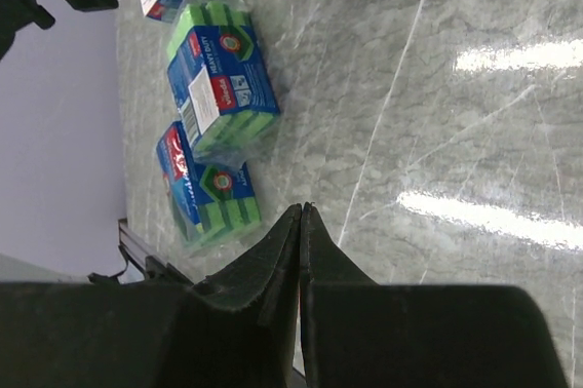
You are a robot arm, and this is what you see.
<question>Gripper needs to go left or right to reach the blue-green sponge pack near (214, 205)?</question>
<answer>Left, no doubt.</answer>
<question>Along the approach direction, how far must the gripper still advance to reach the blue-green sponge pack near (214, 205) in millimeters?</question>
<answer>I'd say 133 millimeters.</answer>
